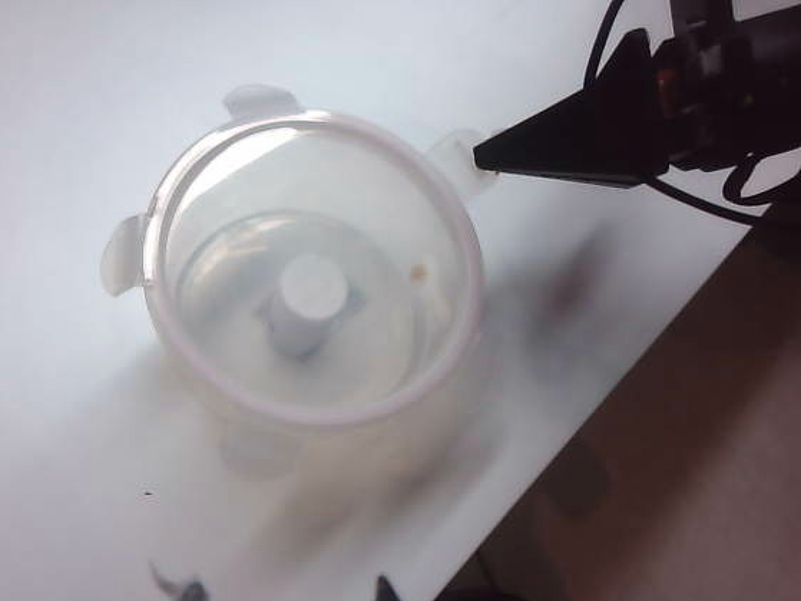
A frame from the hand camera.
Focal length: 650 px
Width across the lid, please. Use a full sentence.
The lid has a width of 0.153 m.
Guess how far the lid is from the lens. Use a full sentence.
The camera depth at the lid is 0.309 m.
